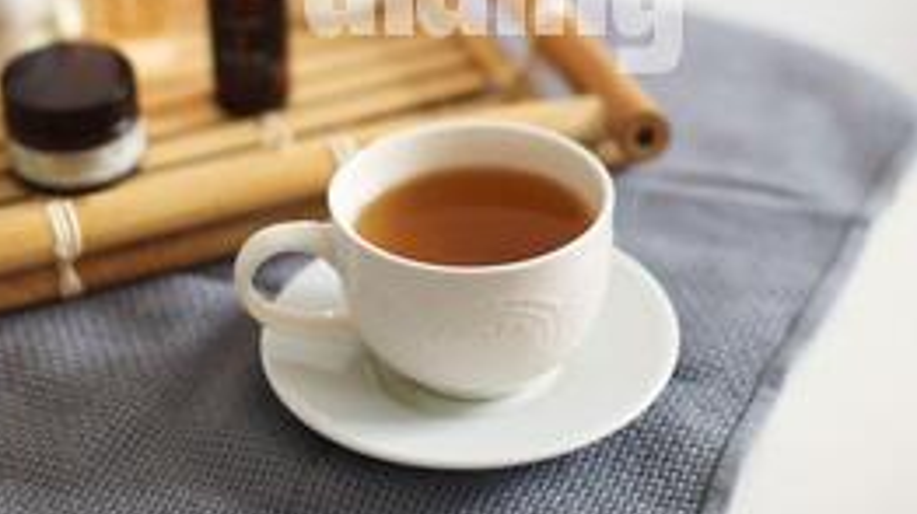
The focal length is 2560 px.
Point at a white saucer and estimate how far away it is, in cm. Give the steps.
Position in the image: (481, 424)
Edge pixels: (285, 403), (673, 368)
Span in pixels = √((673 − 285)² + (403 − 368)²) = 390 px
Physical span ≈ 13.6 cm
Distance from the camera = focal length × physical span ÷ span in pixels = 2560 × 13.6 ÷ 390 = 89.3 cm
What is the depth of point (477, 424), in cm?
88.1
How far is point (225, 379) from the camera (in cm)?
91.8
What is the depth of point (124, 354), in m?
0.933
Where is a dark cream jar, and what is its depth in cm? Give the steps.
Position in the image: (71, 117)
Edge pixels: (47, 47), (96, 187)
Span in pixels = √((96 − 47)² + (187 − 47)²) = 148 px
Physical span ≈ 5.7 cm
Distance from the camera = focal length × physical span ÷ span in pixels = 2560 × 5.7 ÷ 148 = 98.6 cm
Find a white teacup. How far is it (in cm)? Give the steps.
Position in the image: (449, 298)
Edge pixels: (236, 277), (607, 260)
Span in pixels = √((607 − 236)² + (277 − 260)²) = 371 px
Physical span ≈ 12.6 cm
Distance from the camera = focal length × physical span ÷ span in pixels = 2560 × 12.6 ÷ 371 = 86.9 cm
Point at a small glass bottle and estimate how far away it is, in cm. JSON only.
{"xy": [246, 8], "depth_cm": 103.2}
